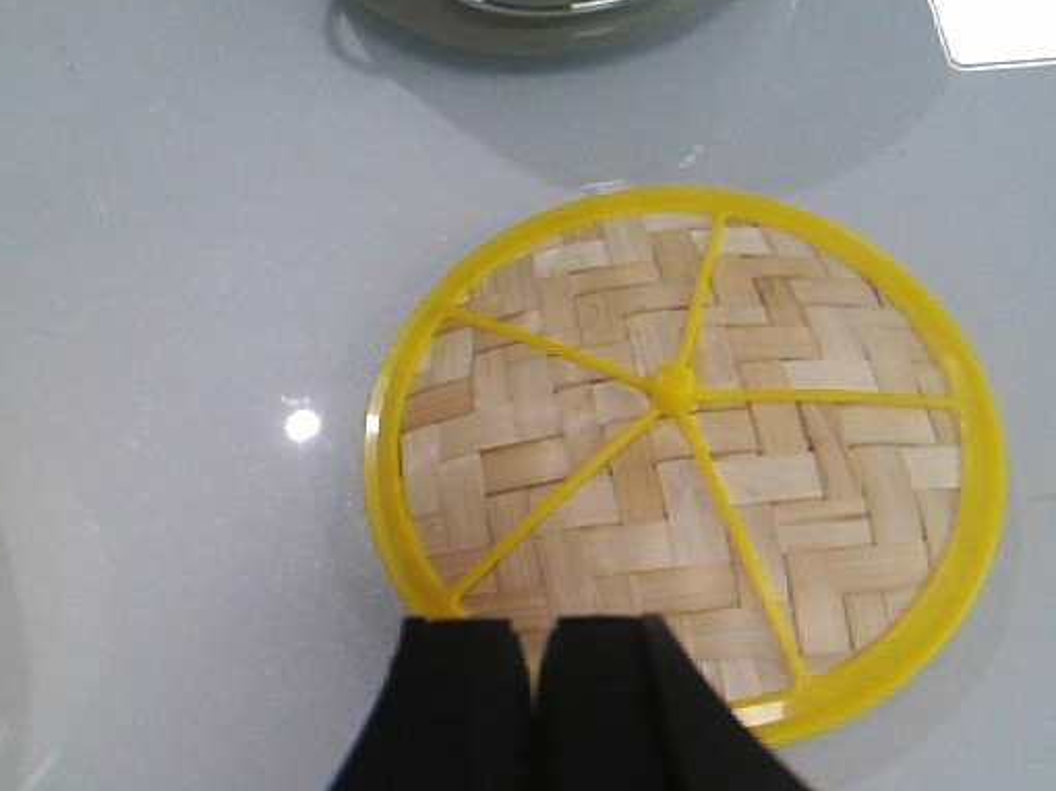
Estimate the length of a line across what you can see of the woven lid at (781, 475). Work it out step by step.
Real size ≈ 22.1 cm
Endpoints: (391, 349), (996, 545)
Apparent size = √((996 - 391)² + (545 - 349)²) = 636 px
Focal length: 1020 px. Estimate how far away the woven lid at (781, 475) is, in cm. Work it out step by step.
Depth = focal length × real size / apparent size = 1020 × 22.1 / 636 = 35.4 cm
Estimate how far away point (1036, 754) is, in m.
0.32
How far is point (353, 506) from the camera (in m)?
0.38
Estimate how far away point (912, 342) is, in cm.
36.7
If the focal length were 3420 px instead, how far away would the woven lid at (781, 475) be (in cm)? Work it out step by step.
Depth = focal length × real size / apparent size = 3420 × 22.1 / 636 = 118.8 cm
